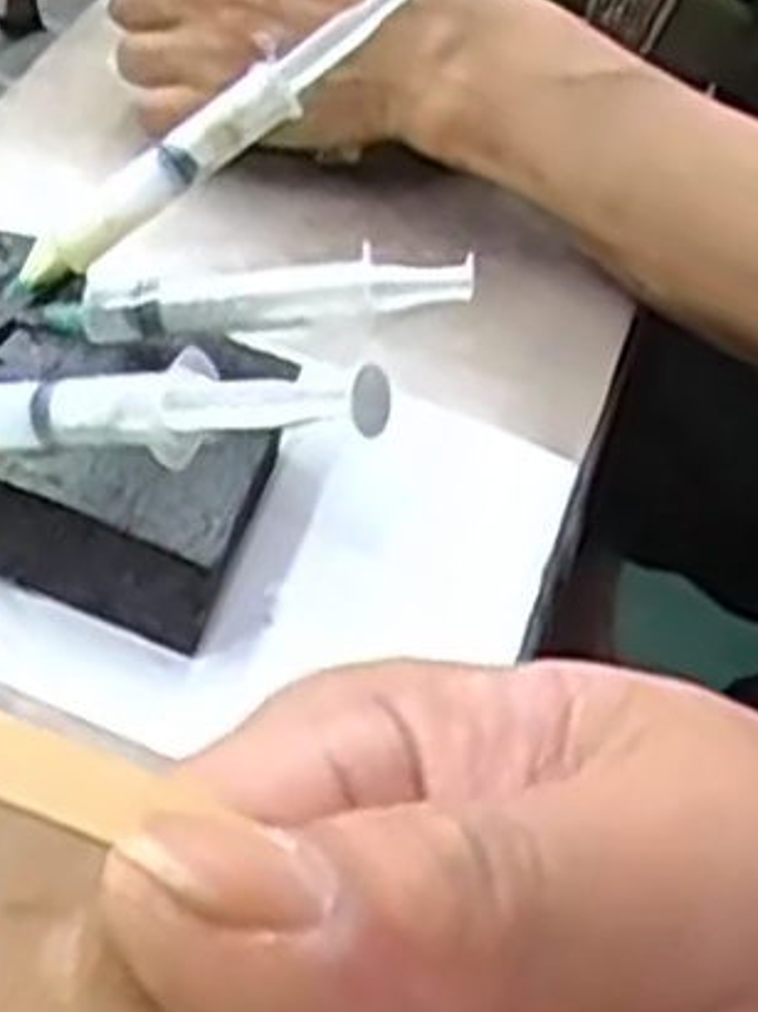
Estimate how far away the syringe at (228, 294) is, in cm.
50.8
